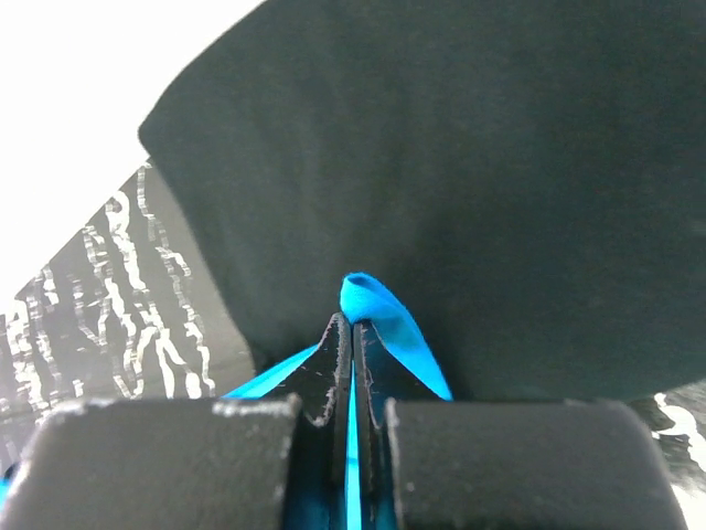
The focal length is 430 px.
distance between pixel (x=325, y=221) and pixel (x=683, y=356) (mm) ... 141
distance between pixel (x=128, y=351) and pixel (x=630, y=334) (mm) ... 360
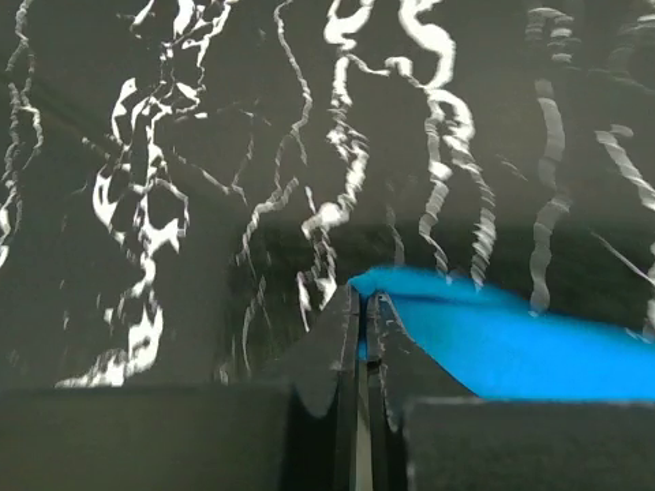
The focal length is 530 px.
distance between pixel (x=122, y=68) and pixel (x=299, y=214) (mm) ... 129
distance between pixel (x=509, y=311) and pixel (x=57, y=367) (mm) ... 214
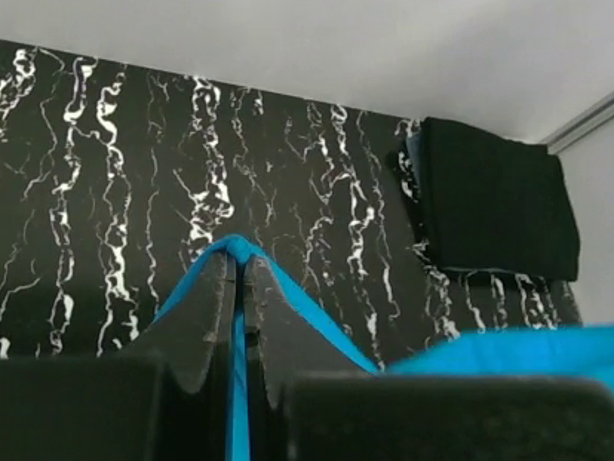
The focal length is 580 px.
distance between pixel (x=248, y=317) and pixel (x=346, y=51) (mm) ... 733
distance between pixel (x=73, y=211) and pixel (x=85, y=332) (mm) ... 139
